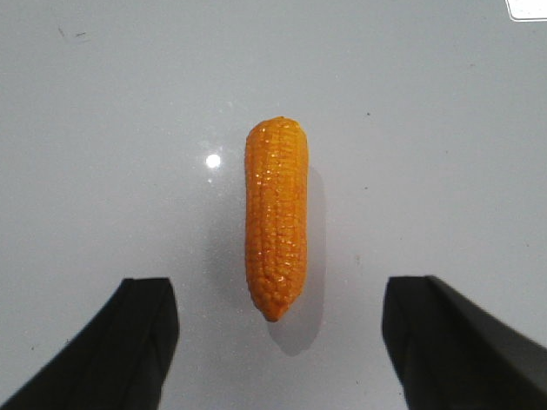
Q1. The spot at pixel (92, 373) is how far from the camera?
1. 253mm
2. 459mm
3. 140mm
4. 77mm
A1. 4

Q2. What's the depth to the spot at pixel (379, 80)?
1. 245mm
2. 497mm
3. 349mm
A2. 3

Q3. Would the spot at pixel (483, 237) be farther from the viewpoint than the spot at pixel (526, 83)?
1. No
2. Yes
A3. 1

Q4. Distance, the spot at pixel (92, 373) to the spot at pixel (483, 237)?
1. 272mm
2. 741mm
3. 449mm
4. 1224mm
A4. 1

